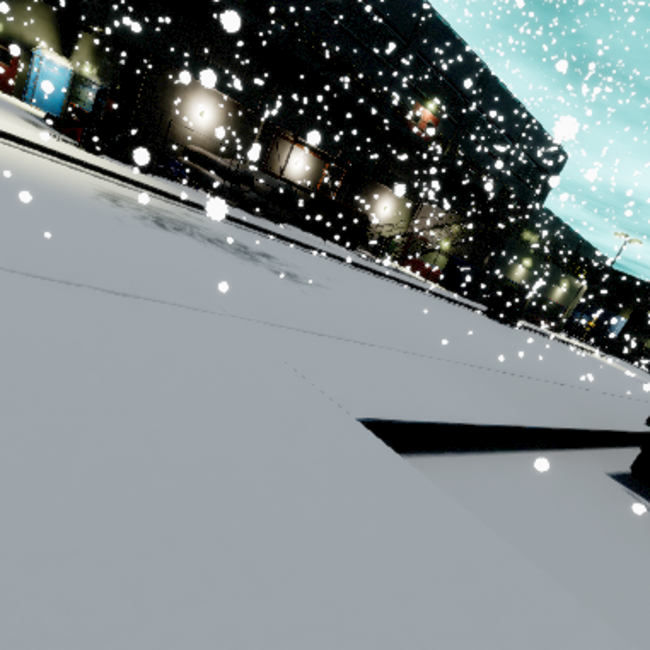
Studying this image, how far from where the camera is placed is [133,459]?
10.3ft

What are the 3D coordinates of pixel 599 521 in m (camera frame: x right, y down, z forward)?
(3.77, 2.72, 7.23)

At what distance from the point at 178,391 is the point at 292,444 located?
999 millimetres

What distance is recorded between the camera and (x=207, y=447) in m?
3.62

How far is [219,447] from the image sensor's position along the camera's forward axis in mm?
3710

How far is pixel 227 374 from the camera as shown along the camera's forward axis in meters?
5.13

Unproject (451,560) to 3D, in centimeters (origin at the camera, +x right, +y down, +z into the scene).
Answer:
(86, 162, 357)

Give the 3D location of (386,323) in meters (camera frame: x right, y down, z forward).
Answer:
(1.58, 0.04, 14.22)

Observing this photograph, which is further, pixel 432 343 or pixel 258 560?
pixel 432 343

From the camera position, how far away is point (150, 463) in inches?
125

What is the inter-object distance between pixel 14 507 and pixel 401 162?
134 ft

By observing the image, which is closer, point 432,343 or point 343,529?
point 343,529

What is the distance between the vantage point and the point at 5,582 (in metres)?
1.98

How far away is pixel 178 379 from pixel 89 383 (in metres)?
0.84

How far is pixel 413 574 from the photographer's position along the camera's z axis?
127 inches

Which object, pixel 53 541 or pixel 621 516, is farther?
pixel 621 516

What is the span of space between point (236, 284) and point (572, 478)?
22.7 ft

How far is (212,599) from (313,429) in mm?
2446

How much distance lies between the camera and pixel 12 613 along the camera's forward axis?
1874 mm

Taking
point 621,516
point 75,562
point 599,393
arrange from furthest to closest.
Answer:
point 599,393
point 621,516
point 75,562

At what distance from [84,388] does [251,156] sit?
2006 mm

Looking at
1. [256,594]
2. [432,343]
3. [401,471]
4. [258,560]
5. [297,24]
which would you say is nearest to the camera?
[256,594]

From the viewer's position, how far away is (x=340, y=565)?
299 cm
